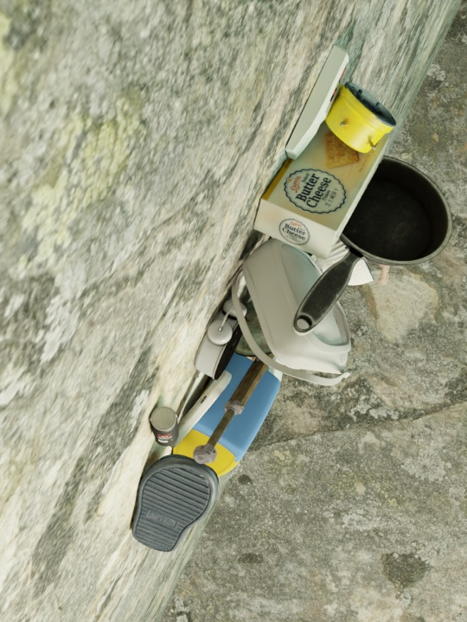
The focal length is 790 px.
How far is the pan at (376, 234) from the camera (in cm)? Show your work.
Edge pixels: (401, 160), (302, 333)
Actual size parallel to the image plane ≈ 26.2 cm
Apparent size = sqrt((401 - 302)^2 + (333 - 160)^2) = 199 px
Depth = focal length * actual size / apparent size = 790 * 26.2 / 199 = 104.0 cm
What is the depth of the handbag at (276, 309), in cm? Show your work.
Edge pixels: (252, 251), (337, 383)
Actual size parallel to the image plane ≈ 21.4 cm
Apparent size = sqrt((337 - 252)^2 + (383 - 251)^2) = 157 px
Depth = focal length * actual size / apparent size = 790 * 21.4 / 157 = 107.7 cm
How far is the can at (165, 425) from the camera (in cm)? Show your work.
Edge pixels: (163, 405), (163, 446)
Actual size parallel to the image plane ≈ 4.9 cm
Apparent size = 446 - 405 = 41 px
Depth = focal length * actual size / apparent size = 790 * 4.9 / 41 = 94.4 cm
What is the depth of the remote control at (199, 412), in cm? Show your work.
Edge pixels: (230, 372), (175, 441)
Actual size parallel to the image plane ≈ 12.3 cm
Apparent size = sqrt((230 - 175)^2 + (441 - 372)^2) = 88 px
Depth = focal length * actual size / apparent size = 790 * 12.3 / 88 = 110.4 cm
